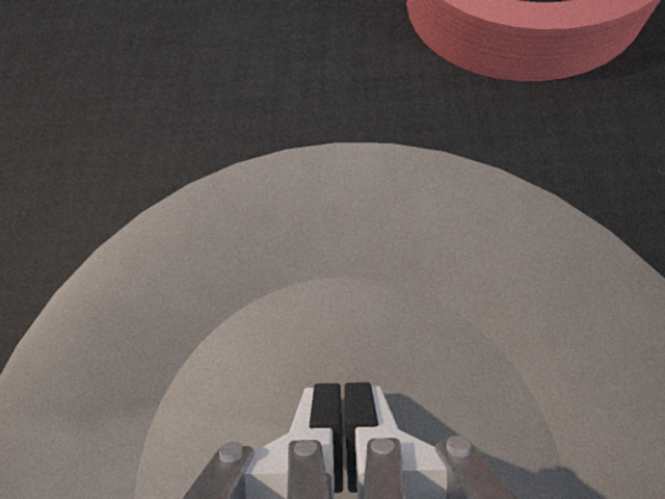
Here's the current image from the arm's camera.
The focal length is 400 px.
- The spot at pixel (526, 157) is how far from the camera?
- approx. 151 millimetres
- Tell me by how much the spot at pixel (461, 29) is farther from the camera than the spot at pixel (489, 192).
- approx. 28 millimetres
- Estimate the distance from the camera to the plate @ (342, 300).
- approx. 133 millimetres
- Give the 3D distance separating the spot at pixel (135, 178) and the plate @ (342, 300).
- approx. 103 millimetres
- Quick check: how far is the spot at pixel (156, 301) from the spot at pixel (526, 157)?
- approx. 142 millimetres
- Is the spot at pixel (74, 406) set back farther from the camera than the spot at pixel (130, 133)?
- no
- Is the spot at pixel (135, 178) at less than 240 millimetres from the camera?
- yes
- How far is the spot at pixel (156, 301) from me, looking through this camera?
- approx. 132 millimetres
